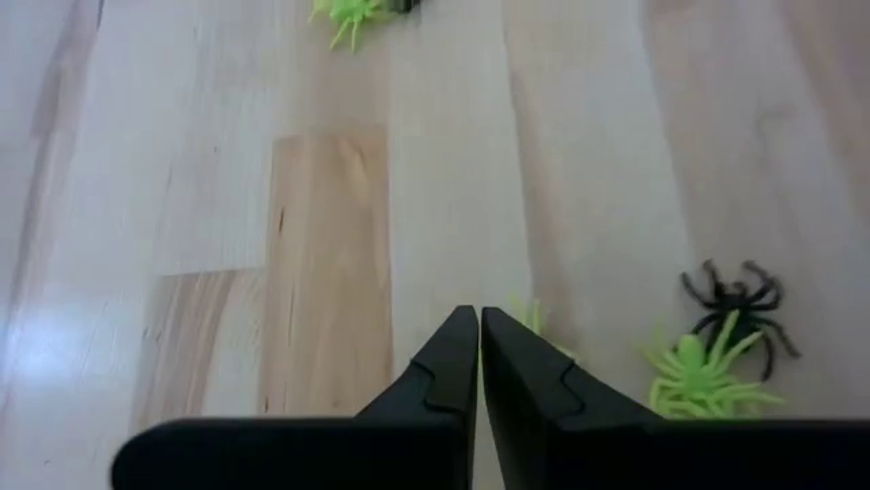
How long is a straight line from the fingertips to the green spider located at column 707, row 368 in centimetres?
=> ~6.1 centimeters
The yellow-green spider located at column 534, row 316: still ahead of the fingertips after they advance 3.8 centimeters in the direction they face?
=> no
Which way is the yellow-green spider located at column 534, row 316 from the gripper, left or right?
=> right
